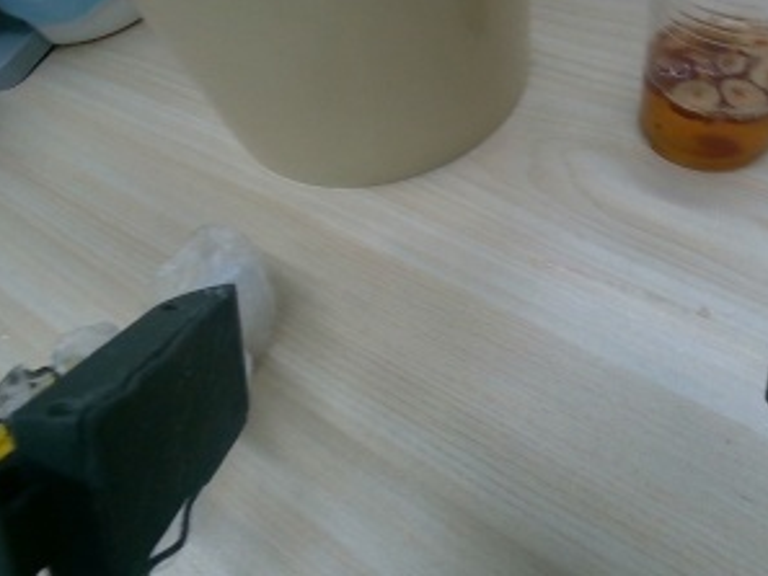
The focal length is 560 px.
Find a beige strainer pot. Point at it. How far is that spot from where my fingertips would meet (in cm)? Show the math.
Where the fingertips would meet: at (498, 308), depth ~ 11.2 cm
Beige strainer pot: at (334, 60), depth ~ 16.6 cm
Ahead = object depth - fingertip depth = 16.6 - 11.2 = 5.4 cm
Right of the fingertips ~ -4.4 cm
Down from the fingertips ~ -7.0 cm
Distance = sqrt(ahead**2 + right**2 + down**2) = sqrt(5.4**2 + (-4.4)**2 + (-7.0)**2) = 9.9 cm
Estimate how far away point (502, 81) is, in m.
0.21
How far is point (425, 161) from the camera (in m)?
0.21
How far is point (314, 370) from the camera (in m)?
0.17
